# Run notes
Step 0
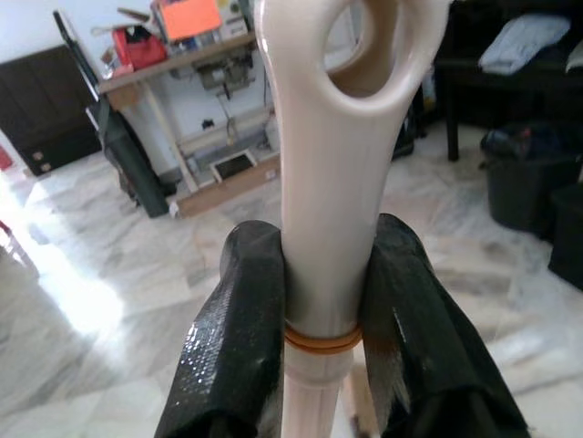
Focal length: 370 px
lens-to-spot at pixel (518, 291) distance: 1.007 meters
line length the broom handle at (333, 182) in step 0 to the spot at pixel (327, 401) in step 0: 0.084 meters
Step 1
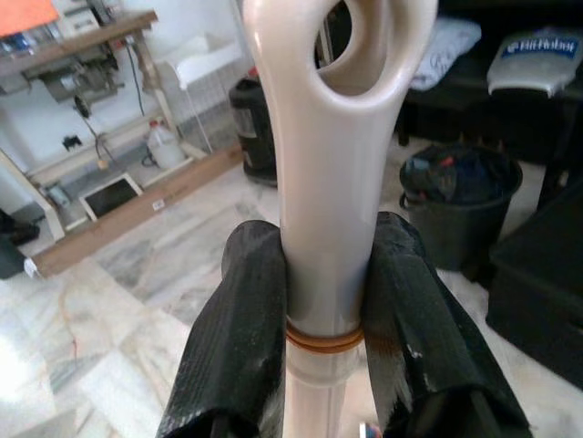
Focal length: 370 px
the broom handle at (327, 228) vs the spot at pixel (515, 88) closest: the broom handle at (327, 228)
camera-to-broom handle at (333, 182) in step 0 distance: 0.067 meters
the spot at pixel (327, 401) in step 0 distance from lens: 0.120 meters
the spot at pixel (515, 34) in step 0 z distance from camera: 1.188 meters
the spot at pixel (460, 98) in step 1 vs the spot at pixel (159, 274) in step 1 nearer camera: the spot at pixel (460, 98) in step 1
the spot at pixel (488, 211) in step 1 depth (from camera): 0.857 meters
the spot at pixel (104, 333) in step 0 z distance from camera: 1.295 meters
